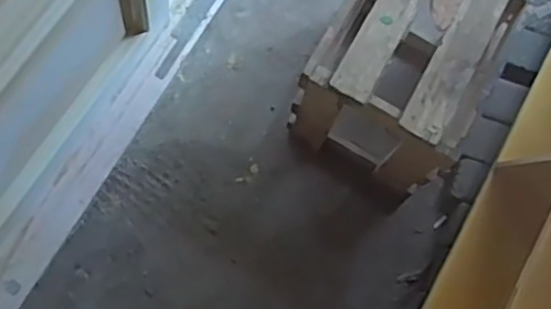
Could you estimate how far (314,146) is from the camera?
159.4cm

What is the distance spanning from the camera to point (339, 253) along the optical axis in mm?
1582

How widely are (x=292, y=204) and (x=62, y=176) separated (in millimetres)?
515

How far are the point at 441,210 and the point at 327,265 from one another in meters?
0.29

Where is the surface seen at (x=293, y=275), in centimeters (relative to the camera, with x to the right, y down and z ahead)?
(4.0, 26.3, 155.2)

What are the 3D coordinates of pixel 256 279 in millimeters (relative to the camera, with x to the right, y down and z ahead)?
(-40, 270, 1542)

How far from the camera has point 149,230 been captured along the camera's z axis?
157.6 cm

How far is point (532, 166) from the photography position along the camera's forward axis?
1.46 m

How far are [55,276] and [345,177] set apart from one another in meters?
0.68

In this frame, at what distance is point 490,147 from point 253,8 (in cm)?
65.5

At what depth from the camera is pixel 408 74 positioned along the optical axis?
1.61 meters

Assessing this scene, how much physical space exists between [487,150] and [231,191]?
0.59 meters

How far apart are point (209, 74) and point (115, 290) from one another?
1.727ft

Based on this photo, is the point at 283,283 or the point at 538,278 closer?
the point at 538,278

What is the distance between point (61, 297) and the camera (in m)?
1.54

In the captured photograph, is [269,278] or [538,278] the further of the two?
[269,278]

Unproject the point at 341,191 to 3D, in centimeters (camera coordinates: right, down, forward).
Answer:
(15.4, 8.4, 161.2)

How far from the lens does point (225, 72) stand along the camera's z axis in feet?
5.34

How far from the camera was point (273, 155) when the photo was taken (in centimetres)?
159.4

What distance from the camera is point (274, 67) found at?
5.434ft
